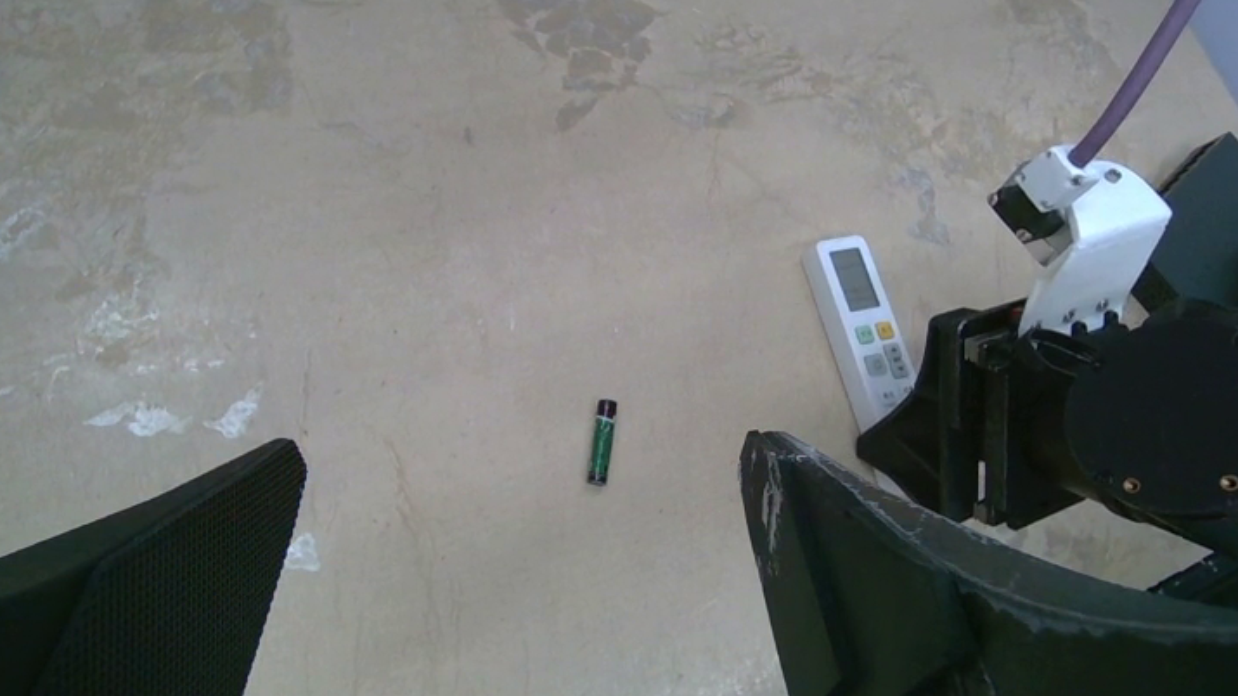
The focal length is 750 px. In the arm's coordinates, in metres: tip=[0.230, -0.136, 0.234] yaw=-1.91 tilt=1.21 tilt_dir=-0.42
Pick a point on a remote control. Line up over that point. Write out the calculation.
Remote control: pixel (857, 315)
Going straight down, the gripper lands at: (441, 531)
Offset right in the picture: about 0.228 m
Offset up in the picture: about 0.124 m
Picture right, in the arm's axes = (cos(yaw), sin(yaw)) = (cos(-1.91), sin(-1.91)) = (-0.333, -0.943)
Picture up, in the arm's axes = (-sin(yaw), cos(yaw)) = (0.943, -0.333)
Move = offset right * picture right + offset up * picture up = 0.228 * (-0.333, -0.943) + 0.124 * (0.943, -0.333) = (0.041, -0.256) m
New position = tip + move = (0.230, -0.136) + (0.041, -0.256) = (0.271, -0.392) m
Length of the move = sqrt(0.041^2 + (-0.256)^2) = 0.259 m
Already lined up (within 0.02 m)? 0.259 >= 0.02, so no
